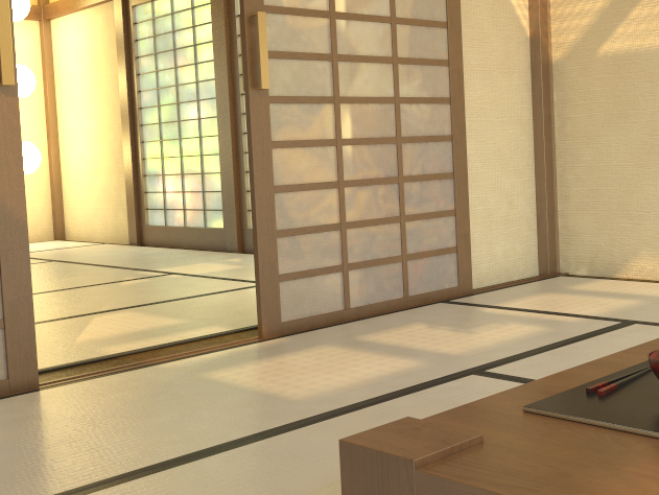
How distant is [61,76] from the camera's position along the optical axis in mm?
9240

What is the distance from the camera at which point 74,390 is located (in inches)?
119

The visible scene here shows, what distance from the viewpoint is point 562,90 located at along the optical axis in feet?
16.5

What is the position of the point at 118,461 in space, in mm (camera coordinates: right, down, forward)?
(-510, 515, 2268)

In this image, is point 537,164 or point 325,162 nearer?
point 325,162

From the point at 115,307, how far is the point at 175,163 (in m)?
3.34

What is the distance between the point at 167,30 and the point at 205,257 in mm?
2126

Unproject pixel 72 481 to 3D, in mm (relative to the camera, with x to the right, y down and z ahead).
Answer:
(-584, 532, 2136)

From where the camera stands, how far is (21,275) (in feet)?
9.94

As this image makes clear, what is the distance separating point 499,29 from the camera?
4.84 m

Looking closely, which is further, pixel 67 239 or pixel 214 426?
pixel 67 239

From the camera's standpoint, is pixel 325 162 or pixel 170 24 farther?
pixel 170 24

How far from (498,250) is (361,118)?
1.28 metres

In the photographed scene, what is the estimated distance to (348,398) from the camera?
8.95 feet

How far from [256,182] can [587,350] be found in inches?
55.4

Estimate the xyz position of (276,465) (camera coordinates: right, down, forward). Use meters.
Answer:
(-0.12, 0.50, 2.17)

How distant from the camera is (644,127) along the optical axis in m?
4.69

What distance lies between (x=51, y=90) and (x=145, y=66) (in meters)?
1.71

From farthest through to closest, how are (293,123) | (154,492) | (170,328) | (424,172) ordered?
(424,172)
(170,328)
(293,123)
(154,492)

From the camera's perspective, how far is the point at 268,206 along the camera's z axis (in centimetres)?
370

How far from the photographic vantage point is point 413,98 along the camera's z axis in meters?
4.26

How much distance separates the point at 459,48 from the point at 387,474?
11.8ft

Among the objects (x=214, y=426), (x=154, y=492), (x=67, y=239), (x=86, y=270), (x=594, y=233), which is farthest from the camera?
(x=67, y=239)
